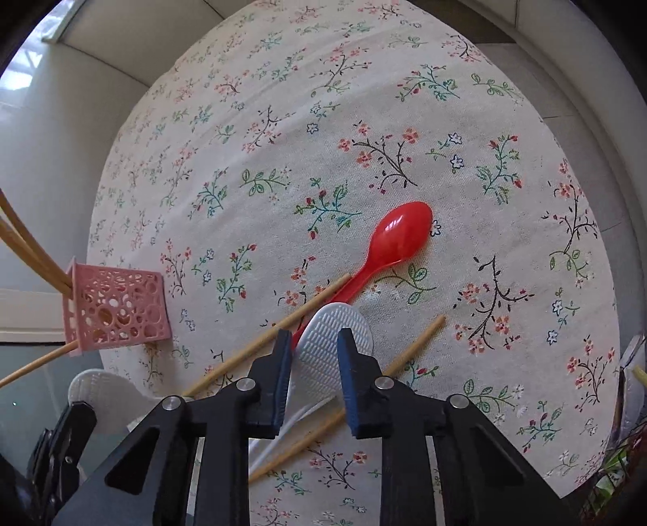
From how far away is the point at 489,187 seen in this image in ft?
0.385

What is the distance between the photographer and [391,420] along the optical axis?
2.43 inches

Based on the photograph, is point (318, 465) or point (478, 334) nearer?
point (478, 334)

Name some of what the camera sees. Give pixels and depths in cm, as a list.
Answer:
- pink basket (115, 311): 16.0 cm
- red spoon (396, 238): 13.1 cm

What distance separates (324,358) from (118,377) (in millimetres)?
357

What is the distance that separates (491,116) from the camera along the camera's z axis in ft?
0.370

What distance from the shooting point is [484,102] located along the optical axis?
114mm

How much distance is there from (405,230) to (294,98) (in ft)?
0.507

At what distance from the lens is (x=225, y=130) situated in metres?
0.209

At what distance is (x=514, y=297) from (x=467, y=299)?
0.032 m

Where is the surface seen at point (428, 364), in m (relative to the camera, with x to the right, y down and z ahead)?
(0.066, 0.053, 0.128)

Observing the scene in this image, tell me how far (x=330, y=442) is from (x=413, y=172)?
18.8cm

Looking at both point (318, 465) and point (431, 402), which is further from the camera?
point (318, 465)

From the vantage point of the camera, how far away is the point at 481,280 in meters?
0.119

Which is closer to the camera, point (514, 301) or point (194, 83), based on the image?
point (514, 301)

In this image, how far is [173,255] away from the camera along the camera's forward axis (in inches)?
8.46

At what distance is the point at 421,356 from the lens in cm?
13.0

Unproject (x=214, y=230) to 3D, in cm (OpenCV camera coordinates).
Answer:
(-8.6, -3.6, 19.4)
